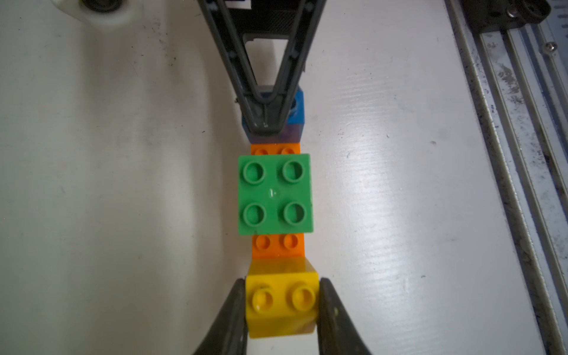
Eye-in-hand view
**Question:** What is the remaining forward travel for the fingers to reach the square green four-stud plastic brick located at 275,193? Reply in plain English.
**Answer:** I'd say 0.013 m.

**Question:** In its own camera frame, must the tool tip rise or drop to point straight at the square green four-stud plastic brick located at 275,193? Reply in plain English.
**Answer:** Up.

**Question:** What lateral correction lines the TCP up with the square green four-stud plastic brick located at 275,193? Reply in plain English.
**Answer:** Should be 0.003 m left.

